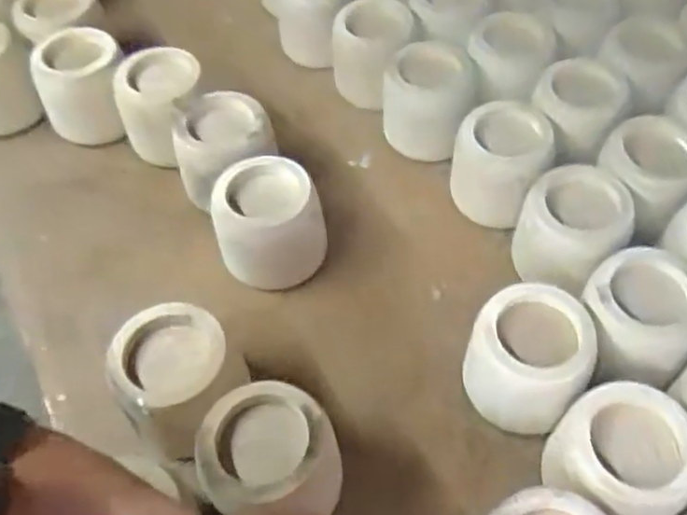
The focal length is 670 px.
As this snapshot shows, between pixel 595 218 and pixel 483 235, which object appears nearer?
pixel 595 218

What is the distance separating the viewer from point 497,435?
0.726 metres

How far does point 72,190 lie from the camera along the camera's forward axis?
1.007m

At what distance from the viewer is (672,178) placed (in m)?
0.787

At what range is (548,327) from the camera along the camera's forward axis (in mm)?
680

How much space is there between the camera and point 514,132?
834mm

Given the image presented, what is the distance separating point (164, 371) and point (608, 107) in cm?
63.9

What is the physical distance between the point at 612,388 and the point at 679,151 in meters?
0.327

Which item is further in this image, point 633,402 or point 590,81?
point 590,81

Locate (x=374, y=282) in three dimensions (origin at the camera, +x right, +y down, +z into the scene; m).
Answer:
(0.042, 0.033, 0.882)

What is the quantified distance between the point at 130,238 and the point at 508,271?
531 mm

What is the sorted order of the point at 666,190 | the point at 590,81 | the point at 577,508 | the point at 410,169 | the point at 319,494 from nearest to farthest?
the point at 577,508, the point at 319,494, the point at 666,190, the point at 590,81, the point at 410,169

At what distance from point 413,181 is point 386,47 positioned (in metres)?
0.202

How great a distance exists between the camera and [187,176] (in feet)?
2.937

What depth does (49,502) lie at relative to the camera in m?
0.395

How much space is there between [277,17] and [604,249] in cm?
69.0

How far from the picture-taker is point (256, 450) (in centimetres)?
66.4

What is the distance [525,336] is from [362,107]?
0.491m

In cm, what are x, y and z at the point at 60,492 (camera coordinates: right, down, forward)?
(-16.3, 13.6, 39.7)

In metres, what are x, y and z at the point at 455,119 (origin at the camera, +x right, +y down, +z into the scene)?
(0.158, -0.195, 0.936)

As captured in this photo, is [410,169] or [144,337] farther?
[410,169]

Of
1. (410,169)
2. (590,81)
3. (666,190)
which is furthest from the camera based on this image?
(410,169)

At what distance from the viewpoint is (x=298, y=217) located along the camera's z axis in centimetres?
79.8
